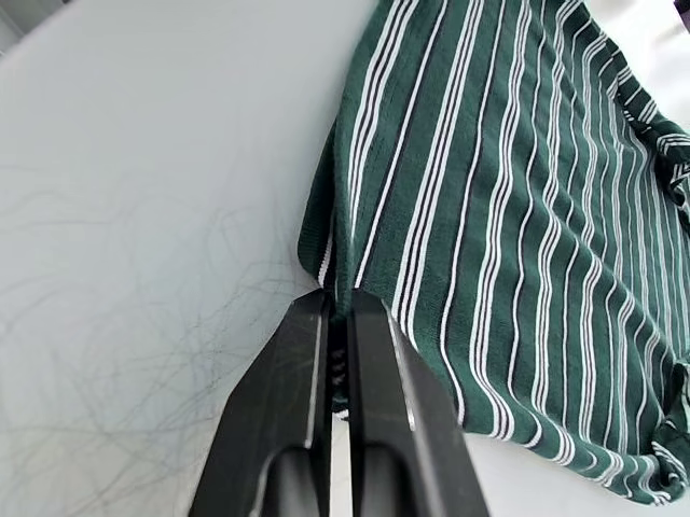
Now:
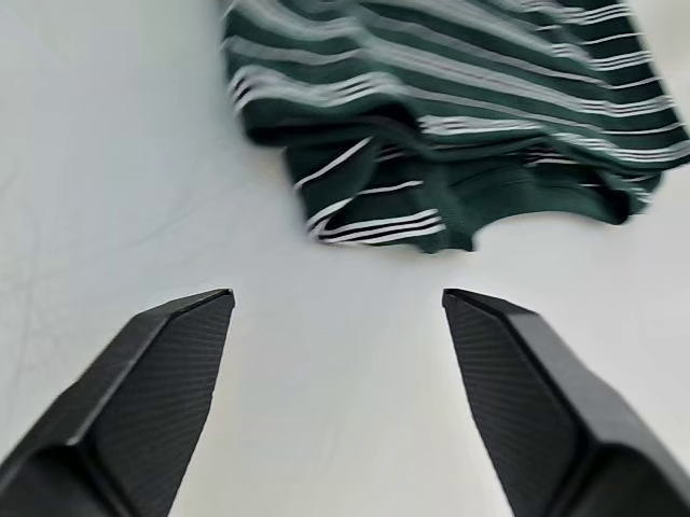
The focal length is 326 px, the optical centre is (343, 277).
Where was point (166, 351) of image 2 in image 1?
on the gripper
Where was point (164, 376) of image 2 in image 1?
on the gripper
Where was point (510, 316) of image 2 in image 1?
on the gripper
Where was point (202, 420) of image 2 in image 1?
on the gripper
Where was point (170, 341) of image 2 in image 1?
on the gripper
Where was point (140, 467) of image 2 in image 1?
on the gripper
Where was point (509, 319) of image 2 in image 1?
on the gripper
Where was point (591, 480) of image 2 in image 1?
on the gripper
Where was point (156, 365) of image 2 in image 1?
on the gripper
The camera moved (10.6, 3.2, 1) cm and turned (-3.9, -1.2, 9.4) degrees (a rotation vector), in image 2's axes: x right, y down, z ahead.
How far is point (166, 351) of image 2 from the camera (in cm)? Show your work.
In image 1: it moves with the camera, so can't triangulate
Depth by eye ≈ 6.7 cm
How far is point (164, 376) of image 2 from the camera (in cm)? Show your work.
In image 1: it moves with the camera, so can't triangulate
Depth by eye ≈ 6.7 cm
